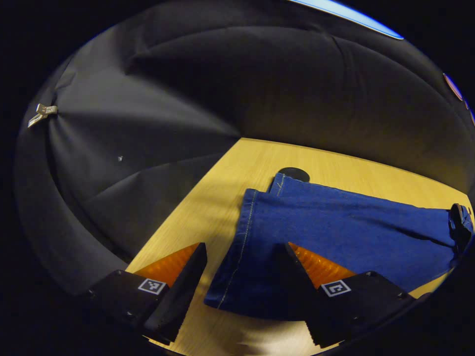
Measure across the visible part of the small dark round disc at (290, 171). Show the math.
True size ~ 5.5 cm
Endpoints: (281, 168), (309, 177)
Size in the image = sqrt((309 - 281)**2 + (177 - 168)**2) = 29 px
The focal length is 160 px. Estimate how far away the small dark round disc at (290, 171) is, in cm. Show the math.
Distance = focal length * true size / size in the image = 160 * 5.5 / 29 = 30.3 cm
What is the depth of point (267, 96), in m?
0.260
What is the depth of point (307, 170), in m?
0.290
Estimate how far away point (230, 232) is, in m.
0.181
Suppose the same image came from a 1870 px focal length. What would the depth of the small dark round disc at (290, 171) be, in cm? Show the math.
Distance = focal length * true size / size in the image = 1870 * 5.5 / 29 = 354.7 cm
